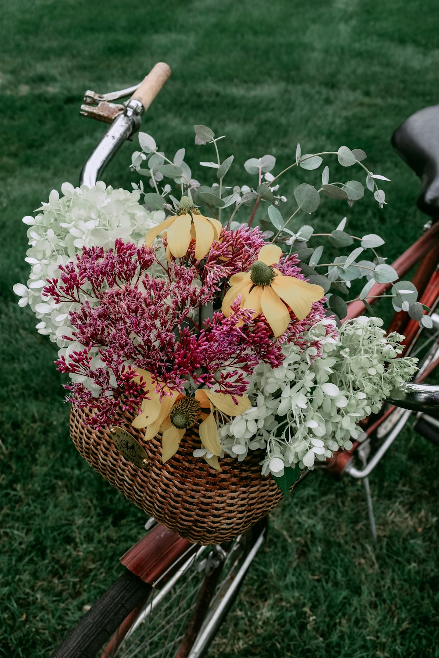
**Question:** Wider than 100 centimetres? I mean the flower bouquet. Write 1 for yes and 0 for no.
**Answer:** 0

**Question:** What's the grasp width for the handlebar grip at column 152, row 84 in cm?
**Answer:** about 3.3 centimetres

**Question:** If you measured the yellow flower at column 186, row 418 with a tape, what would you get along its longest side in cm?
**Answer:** about 12.7 centimetres

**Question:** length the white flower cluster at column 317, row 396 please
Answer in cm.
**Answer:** about 23.9 centimetres

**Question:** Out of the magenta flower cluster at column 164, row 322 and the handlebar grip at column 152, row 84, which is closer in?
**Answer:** the magenta flower cluster

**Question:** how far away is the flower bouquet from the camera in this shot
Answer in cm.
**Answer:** about 93.6 centimetres

